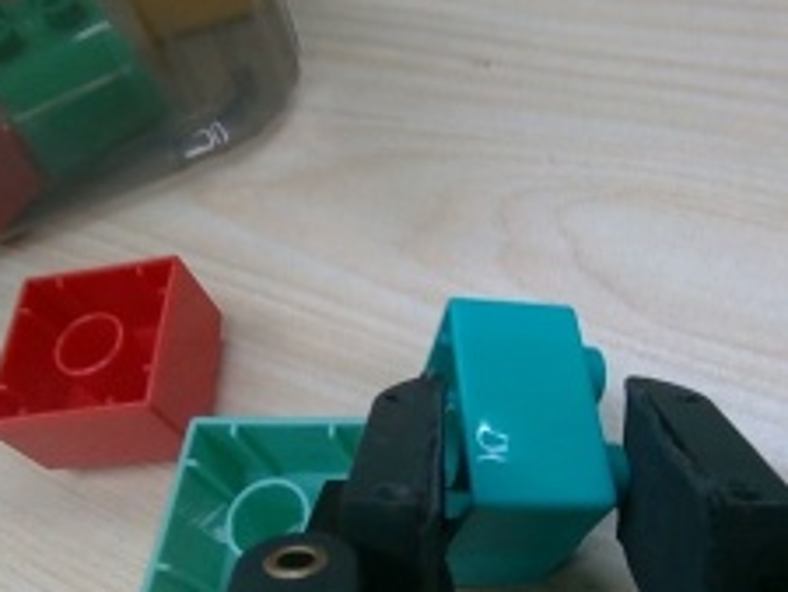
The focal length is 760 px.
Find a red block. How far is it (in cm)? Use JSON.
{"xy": [110, 359], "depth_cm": 13.2}
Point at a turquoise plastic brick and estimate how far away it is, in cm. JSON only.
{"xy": [534, 471], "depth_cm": 8.8}
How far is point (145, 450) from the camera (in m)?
0.14
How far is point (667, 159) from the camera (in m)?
0.16
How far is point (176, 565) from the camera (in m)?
0.10
